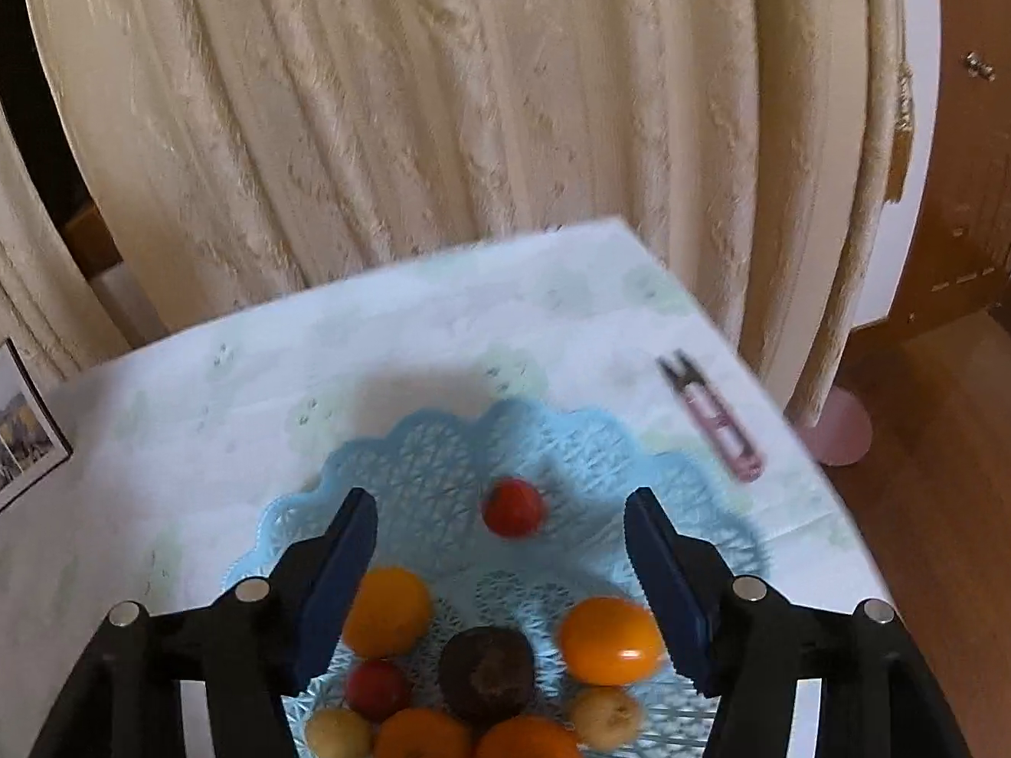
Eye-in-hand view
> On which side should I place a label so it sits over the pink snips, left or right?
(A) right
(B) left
(A) right
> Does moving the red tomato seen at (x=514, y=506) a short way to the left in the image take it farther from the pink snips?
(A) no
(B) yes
(B) yes
